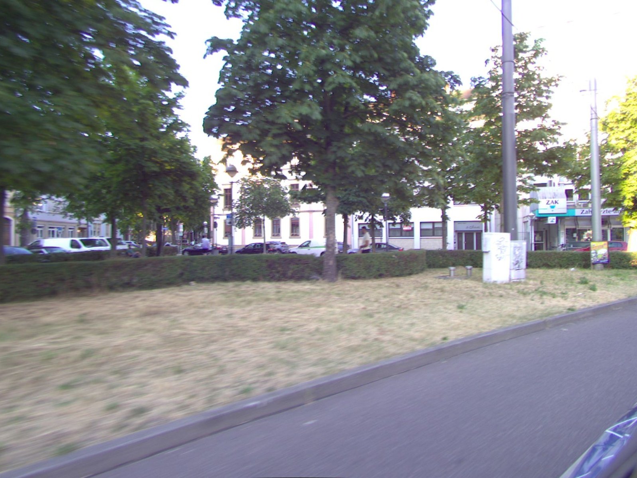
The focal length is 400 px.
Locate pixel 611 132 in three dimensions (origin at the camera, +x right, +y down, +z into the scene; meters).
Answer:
(17.72, -6.23, 24.72)

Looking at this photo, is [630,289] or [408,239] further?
[408,239]

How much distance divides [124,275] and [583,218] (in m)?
38.2

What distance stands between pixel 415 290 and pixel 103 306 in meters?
6.47

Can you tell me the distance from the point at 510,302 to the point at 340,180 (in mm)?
5401

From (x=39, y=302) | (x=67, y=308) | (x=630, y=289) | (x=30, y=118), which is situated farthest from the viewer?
(x=630, y=289)

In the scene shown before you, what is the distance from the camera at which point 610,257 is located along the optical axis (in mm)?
16957

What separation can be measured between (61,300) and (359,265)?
8084 millimetres

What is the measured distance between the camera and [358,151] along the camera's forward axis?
34.6 ft

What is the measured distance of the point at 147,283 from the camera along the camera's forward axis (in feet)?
32.8

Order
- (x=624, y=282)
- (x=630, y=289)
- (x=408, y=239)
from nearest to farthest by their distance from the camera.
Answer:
(x=630, y=289) → (x=624, y=282) → (x=408, y=239)

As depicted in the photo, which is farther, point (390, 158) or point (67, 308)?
point (390, 158)

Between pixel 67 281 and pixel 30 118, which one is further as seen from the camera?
pixel 67 281

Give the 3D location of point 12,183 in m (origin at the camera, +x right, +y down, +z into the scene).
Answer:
(-5.50, -0.97, 6.87)

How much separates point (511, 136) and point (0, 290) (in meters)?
14.2

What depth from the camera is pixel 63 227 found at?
1990 inches

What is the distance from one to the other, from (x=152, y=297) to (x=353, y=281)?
547 centimetres

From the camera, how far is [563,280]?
1185 cm

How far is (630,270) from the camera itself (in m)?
15.6

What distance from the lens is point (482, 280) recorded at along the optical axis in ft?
38.3

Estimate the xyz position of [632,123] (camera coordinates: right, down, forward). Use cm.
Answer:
(1719, -611, 2239)

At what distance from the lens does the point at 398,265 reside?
13.5 metres

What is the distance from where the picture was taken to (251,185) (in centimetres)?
3296
